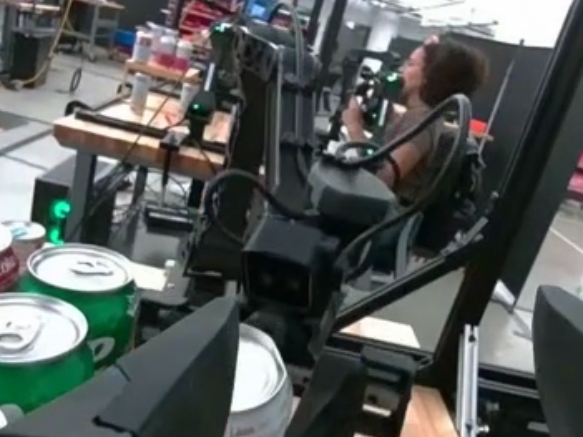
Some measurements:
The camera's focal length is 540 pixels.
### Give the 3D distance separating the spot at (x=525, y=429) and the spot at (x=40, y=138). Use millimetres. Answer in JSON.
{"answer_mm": 4184}

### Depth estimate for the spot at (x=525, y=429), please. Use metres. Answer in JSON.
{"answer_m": 0.799}

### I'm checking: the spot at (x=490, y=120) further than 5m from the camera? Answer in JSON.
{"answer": false}

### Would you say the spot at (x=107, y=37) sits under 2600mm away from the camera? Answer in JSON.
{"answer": false}

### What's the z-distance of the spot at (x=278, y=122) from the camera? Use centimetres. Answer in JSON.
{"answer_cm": 50.3}

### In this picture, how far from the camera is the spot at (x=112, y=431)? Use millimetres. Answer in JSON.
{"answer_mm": 64}

